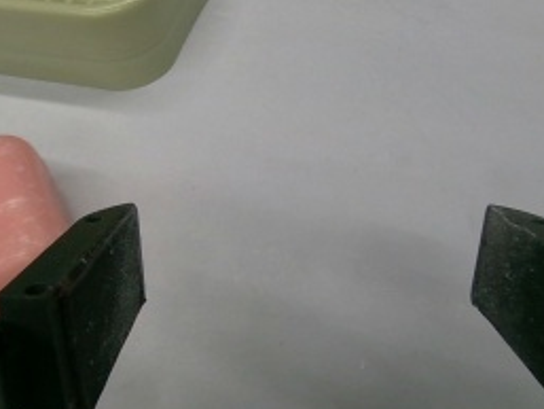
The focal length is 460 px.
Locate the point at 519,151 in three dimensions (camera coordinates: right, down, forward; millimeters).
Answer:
(86, -18, 160)

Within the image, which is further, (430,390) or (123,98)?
(123,98)

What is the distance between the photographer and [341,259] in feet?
0.461

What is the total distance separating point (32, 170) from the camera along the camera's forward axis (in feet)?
0.436

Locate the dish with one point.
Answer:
[43, 13]

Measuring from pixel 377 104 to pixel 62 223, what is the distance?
0.117 m

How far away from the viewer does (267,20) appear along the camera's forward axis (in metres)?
0.206

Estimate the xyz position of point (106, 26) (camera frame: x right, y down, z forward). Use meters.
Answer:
(-0.059, -0.063, 0.164)

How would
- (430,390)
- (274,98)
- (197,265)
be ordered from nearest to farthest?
(430,390) → (197,265) → (274,98)

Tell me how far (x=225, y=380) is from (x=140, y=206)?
65 mm

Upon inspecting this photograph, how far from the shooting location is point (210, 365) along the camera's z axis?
125mm

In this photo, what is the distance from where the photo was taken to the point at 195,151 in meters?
0.166

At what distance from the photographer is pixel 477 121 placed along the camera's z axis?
0.552 ft

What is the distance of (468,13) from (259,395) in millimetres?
180

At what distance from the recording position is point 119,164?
0.165 meters

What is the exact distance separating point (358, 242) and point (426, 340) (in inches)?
1.36

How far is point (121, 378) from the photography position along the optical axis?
124mm
